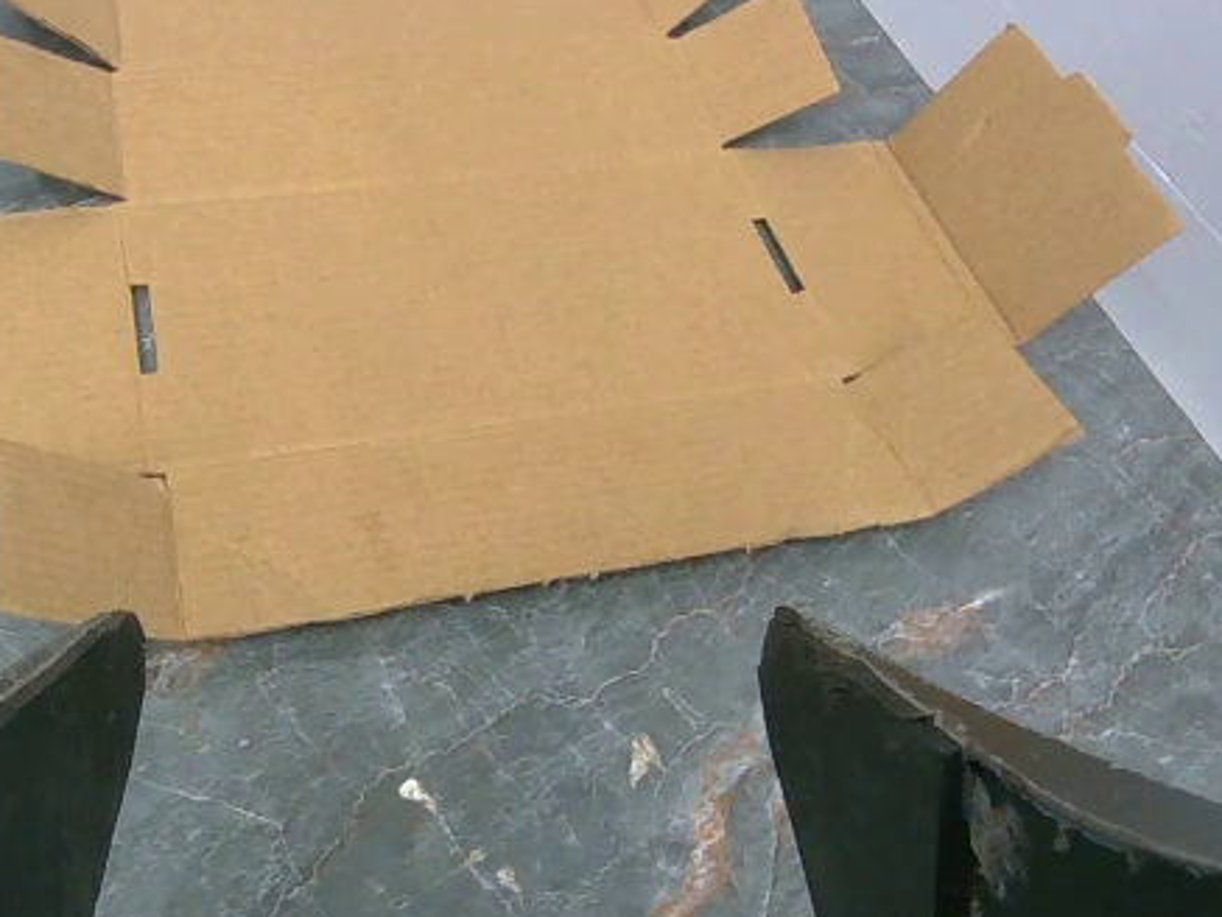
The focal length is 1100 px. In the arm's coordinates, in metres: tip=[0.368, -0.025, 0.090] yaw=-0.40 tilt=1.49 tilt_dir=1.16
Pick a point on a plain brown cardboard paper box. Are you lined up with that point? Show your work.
Plain brown cardboard paper box: pixel (499, 328)
Where the gripper would land, going straight down: (412, 835)
Error right in the picture: about 0.020 m
Error up in the picture: about 0.132 m
Picture right, in the arm's axes = (cos(yaw), sin(yaw)) = (cos(-0.40), sin(-0.40)) = (0.921, -0.389)
Picture up, in the arm's axes = (-sin(yaw), cos(yaw)) = (0.389, 0.921)
Move = error right * picture right + error up * picture up = 0.020 * (0.921, -0.389) + 0.132 * (0.389, 0.921) = (0.070, 0.114) m
Goal = tip + move = (0.368, -0.025) + (0.070, 0.114) = (0.438, 0.089) m
Length of the move = sqrt(0.070^2 + 0.114^2) = 0.134 m
Lined up (within 0.02 m)? 0.134 >= 0.02, so no
